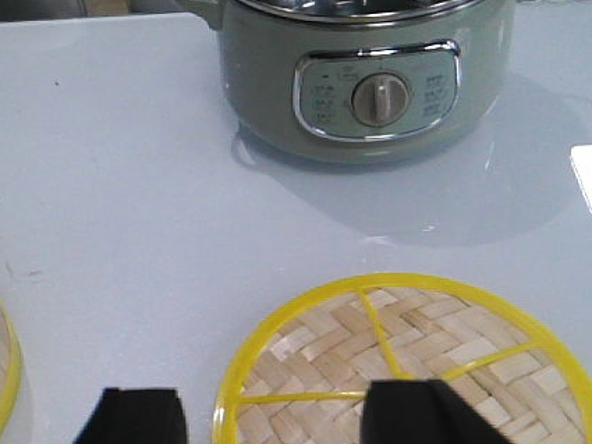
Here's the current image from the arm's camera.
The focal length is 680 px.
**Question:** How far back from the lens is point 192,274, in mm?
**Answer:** Somewhere near 500 millimetres.

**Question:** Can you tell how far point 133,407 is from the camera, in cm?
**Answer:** It's 10.0 centimetres away.

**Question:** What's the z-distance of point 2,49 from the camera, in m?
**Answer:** Roughly 0.742 metres from the viewpoint.

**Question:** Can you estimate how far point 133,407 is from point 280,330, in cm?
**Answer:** That's roughly 33.9 centimetres.

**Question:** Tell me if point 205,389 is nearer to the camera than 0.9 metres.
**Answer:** Yes

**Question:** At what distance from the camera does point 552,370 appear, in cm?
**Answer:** Depth: 40.6 centimetres.

